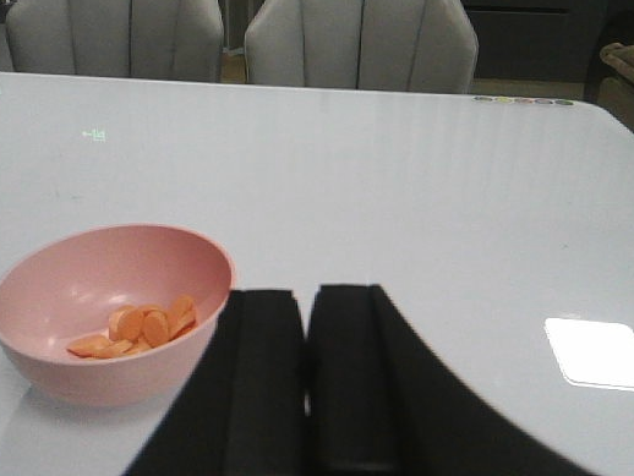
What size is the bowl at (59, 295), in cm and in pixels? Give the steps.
True size ≈ 13.1 cm
Edges: (4, 351), (234, 276)
Apparent size = sqrt((234 - 4)^2 + (351 - 276)^2) = 242 px
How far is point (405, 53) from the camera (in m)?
1.289
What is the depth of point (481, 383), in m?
0.363
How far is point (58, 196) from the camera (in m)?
0.570
